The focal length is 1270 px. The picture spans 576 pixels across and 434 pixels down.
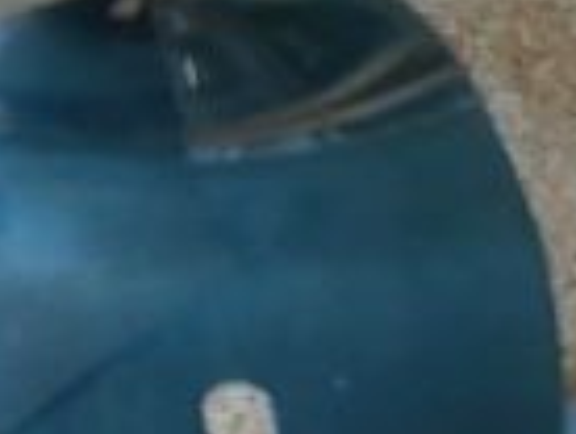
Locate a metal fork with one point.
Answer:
[223, 214]

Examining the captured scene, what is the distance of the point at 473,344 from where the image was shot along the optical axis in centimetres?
8.3

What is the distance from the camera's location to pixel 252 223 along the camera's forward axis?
0.264 feet

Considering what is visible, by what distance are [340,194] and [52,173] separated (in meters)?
0.018

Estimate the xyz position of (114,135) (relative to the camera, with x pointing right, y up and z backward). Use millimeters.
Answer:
(-11, 5, -79)

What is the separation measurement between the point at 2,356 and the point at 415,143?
0.029 meters

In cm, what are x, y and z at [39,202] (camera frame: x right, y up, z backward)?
(-1.5, 0.1, -8.0)

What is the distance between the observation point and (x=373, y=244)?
81 mm

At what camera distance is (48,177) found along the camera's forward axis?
0.262ft

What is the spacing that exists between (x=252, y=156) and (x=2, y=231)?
0.016 meters

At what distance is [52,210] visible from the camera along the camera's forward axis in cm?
8.0

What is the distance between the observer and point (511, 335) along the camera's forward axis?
8.3cm

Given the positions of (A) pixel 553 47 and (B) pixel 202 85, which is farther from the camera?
(A) pixel 553 47

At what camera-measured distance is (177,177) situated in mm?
80

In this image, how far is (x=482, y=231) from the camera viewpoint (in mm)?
81

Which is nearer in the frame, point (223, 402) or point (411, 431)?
point (411, 431)
